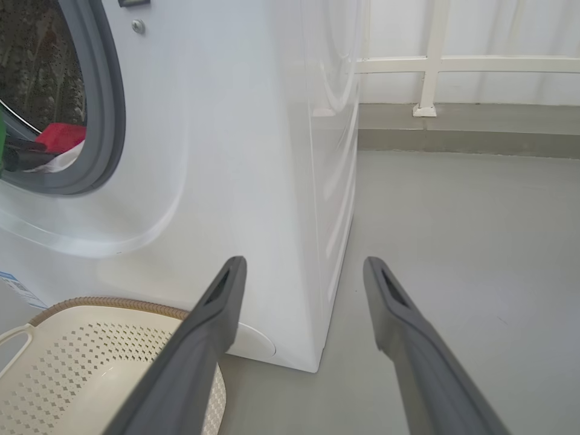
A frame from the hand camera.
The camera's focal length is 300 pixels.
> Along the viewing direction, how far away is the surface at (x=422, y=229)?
26.9 inches
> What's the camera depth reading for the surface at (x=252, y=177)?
9.0 inches
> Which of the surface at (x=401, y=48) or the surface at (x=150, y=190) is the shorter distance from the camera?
the surface at (x=150, y=190)
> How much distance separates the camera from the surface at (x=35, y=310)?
24.1 inches
